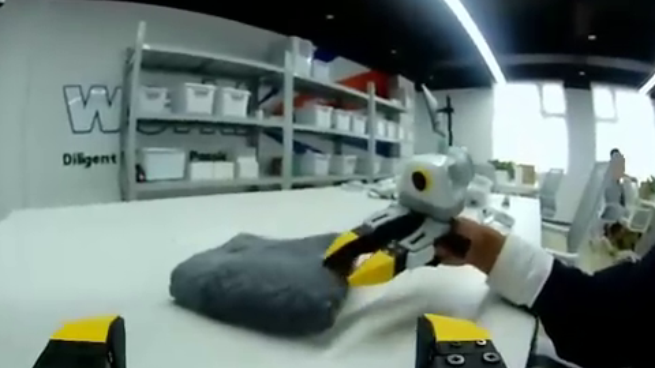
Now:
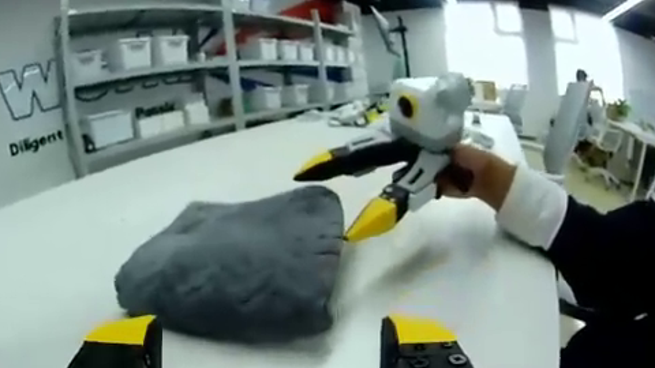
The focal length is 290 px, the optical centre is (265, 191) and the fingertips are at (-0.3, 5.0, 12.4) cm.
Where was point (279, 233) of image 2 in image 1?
[305, 260]
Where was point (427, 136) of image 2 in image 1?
[436, 207]
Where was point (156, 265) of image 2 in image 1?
[208, 267]
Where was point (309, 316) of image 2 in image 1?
[318, 314]
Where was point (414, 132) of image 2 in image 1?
[423, 204]
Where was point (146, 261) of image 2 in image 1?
[200, 263]
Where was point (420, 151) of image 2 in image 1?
[425, 219]
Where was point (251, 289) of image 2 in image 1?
[280, 289]
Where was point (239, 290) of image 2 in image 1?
[271, 289]
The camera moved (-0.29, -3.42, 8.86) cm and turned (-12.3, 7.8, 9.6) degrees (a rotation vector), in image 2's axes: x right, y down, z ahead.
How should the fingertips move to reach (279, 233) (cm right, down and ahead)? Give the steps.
In image 1: (305, 260)
Lens distortion: small
With the camera's turn undone = (305, 260) rotated by (12.3, -7.8, -9.6) degrees = (270, 192)
Disparity in y = 192 − 233 = -41 px
Pixels from centre = 192 − 191 = 1 px
Depth = (focal length × move down − pixels from centre × move ahead) / disparity = (290 × (-3.42) − 1 × 8.86) / (-41) = (-991.8 − 8.86) / (-41) = -1000.66 / (-41) = 24.4 cm
Right of the camera = (x − centre x) × depth / focal length = (279 − 265) × 24.4 / 290 = 1.2 cm
Down from the camera = (y − centre y) × depth / focal length = (233 − 191) × 24.4 / 290 = 3.5 cm
Offset = (right, down, depth) − fingertips = (1.2, 3.5, 24.4) − (-0.3, 5.0, 12.4) = (1.5, -1.5, 12.0) cm
Between the fingers? no
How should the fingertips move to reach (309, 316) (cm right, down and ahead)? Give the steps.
In image 1: (318, 314)
Lens distortion: small
With the camera's turn undone = (318, 314) rotated by (12.3, -7.8, -9.6) degrees = (289, 238)
Disparity in y = 238 − 316 = -78 px
Pixels from centre = 238 − 191 = 47 px
Depth = (focal length × move down − pixels from centre × move ahead) / disparity = (290 × (-3.42) − 47 × 8.86) / (-78) = (-991.8 − 416.42) / (-78) = -1408.22 / (-78) = 18.1 cm
Right of the camera ≈ 2.9 cm
Down from the camera ≈ 8.4 cm
Offset = (right, down, depth) − fingertips = (2.9, 8.4, 18.1) − (-0.3, 5.0, 12.4) = (3.2, 3.4, 5.7) cm
Between the fingers? no
